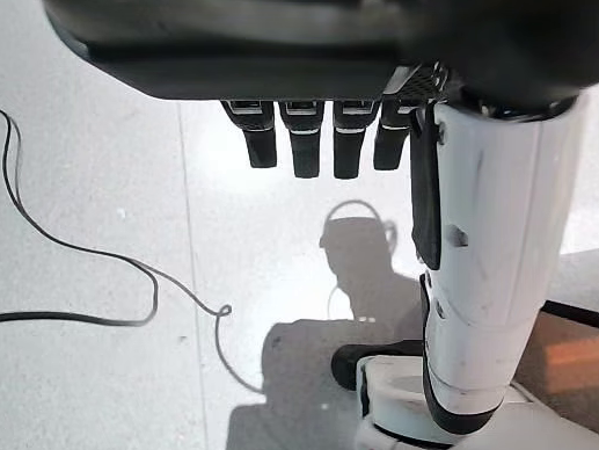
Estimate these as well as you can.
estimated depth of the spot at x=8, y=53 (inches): 28.1
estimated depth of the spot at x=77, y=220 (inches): 24.5
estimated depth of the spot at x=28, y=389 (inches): 22.9
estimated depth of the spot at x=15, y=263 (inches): 24.6
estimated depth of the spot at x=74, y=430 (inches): 22.0
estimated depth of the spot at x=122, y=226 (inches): 24.0
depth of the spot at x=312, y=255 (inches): 21.7
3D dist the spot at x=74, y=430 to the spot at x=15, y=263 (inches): 10.5
